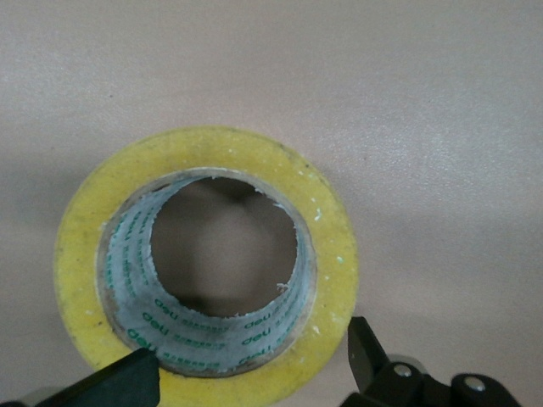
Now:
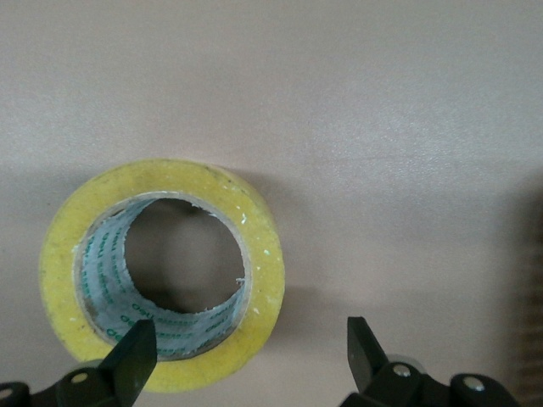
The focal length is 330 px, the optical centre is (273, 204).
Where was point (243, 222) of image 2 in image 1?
moved
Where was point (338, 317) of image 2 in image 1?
[445, 265]
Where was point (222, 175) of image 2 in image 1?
moved
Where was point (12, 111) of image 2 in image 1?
out of view
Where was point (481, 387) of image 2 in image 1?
on the gripper
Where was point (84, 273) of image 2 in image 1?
moved
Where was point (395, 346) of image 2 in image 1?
[509, 307]
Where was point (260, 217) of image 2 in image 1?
moved
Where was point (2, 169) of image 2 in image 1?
[67, 46]
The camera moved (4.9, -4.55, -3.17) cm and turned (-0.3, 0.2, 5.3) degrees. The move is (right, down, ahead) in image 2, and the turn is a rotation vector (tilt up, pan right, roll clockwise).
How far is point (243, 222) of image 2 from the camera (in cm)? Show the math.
In image 1: it moved, so can't triangulate
Estimated depth ~ 14.1 cm
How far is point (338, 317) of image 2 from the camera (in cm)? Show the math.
In image 1: (445, 265)
Lens distortion: small
With the camera's turn undone = (445, 265) rotated by (0.3, -0.2, -5.3) degrees = (448, 247)
Disparity in x = 448 - 338 = 110 px
Pixels from centre = 448 - 273 = 175 px
Depth = (focal length * move right - pixels from centre * move ahead) / disparity = (330 * 4.9 - 175 * (-3.17)) / 110 = (1617 - (-554.75)) / 110 = 2171.75 / 110 = 19.7 cm
